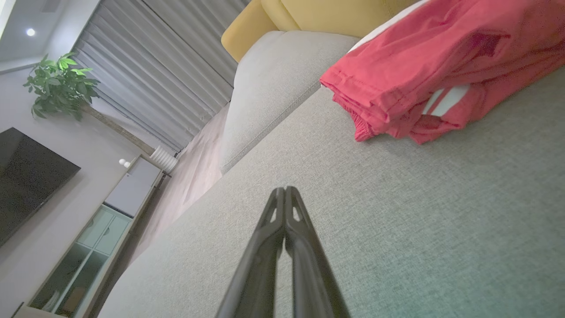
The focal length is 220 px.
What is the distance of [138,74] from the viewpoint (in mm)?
3231

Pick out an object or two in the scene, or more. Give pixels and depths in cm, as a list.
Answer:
- garment (432, 75): 13.6 cm
- cabinet (110, 221): 204.7 cm

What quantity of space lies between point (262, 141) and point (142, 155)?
3.021 metres

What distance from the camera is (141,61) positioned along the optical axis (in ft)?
10.301

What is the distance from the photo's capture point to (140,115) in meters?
3.551

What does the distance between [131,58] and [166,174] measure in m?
1.786

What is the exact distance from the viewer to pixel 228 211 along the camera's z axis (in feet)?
1.068

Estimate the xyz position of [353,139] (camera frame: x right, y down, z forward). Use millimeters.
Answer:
(77, -40, 235)

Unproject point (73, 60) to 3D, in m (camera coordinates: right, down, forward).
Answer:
(-2.711, -1.507, 2.677)

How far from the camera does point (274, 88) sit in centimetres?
65.4

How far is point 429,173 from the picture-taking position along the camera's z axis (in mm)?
160

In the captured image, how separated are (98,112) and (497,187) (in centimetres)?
394.1

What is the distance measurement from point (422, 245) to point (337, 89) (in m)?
0.148

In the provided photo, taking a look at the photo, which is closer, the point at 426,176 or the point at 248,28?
the point at 426,176

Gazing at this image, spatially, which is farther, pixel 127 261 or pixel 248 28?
pixel 248 28

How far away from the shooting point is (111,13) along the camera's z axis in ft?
9.087

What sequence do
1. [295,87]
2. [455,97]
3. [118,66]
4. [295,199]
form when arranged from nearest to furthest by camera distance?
[295,199] < [455,97] < [295,87] < [118,66]

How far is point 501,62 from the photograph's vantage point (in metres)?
0.129
